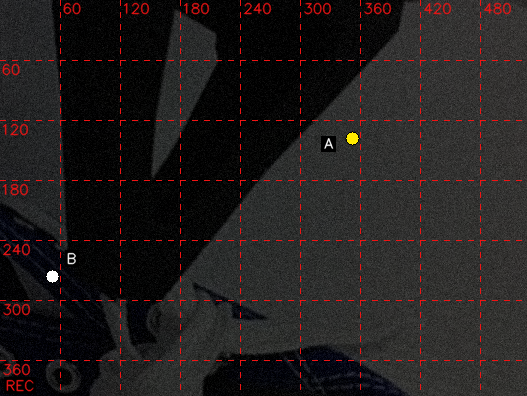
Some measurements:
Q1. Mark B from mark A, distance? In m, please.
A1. approximately 0.181 m

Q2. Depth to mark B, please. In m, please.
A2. approximately 0.139 m

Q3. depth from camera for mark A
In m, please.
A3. approximately 0.287 m

